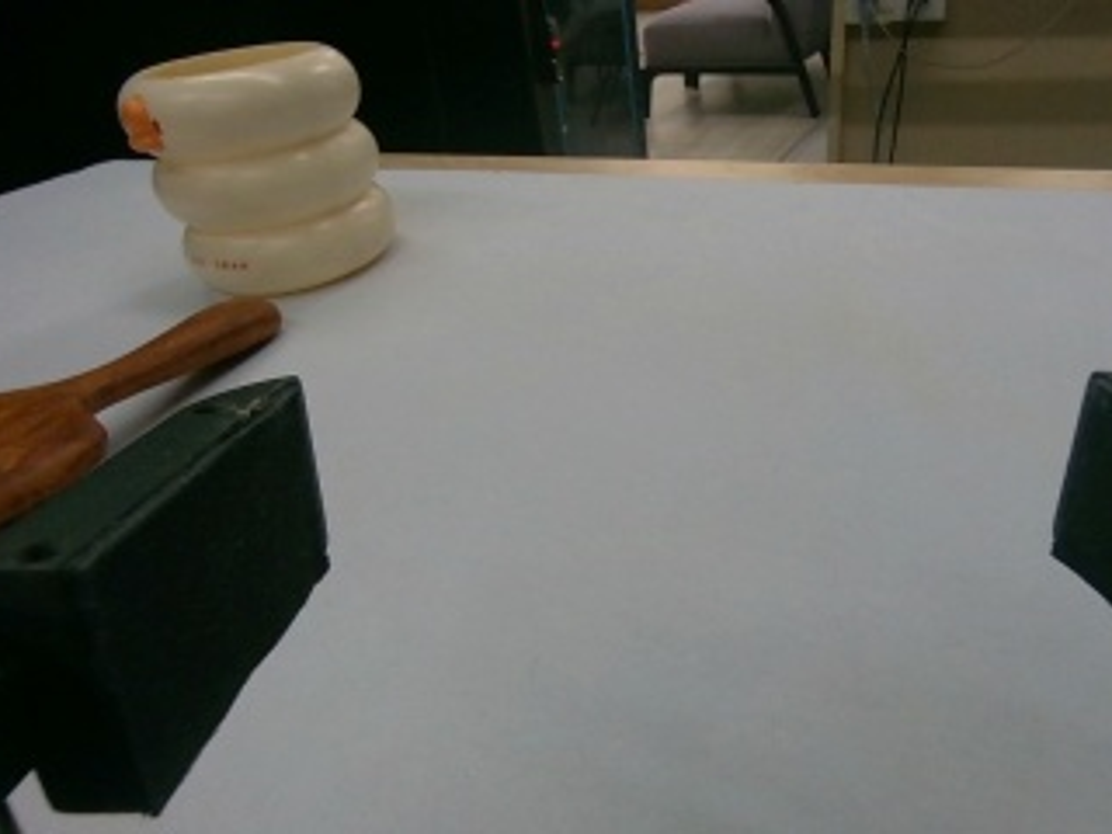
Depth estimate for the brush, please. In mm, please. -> 213 mm
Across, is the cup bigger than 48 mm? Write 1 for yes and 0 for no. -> 1
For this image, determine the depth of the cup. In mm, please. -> 331 mm
